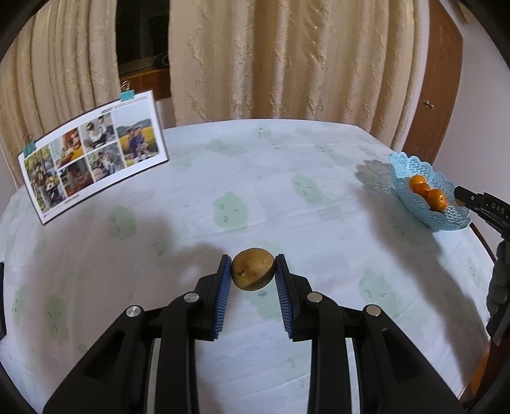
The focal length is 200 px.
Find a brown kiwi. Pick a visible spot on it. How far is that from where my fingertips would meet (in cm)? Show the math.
Where the fingertips would meet: at (252, 260), depth ≈ 13.1 cm
Brown kiwi: at (254, 265), depth ≈ 10.8 cm
Ahead = object depth - fingertip depth = 10.8 - 13.1 = -2.3 cm
Right of the fingertips ≈ 0.1 cm
Down from the fingertips ≈ -0.4 cm
Distance = sqrt(ahead^2 + right^2 + down^2) = sqrt((-2.3)^2 + 0.1^2 + (-0.4)^2) = 2.3 cm
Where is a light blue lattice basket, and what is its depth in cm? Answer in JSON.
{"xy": [397, 160], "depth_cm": 31.5}
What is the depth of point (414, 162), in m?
0.321
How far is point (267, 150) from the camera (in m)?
0.373
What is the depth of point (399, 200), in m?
0.288
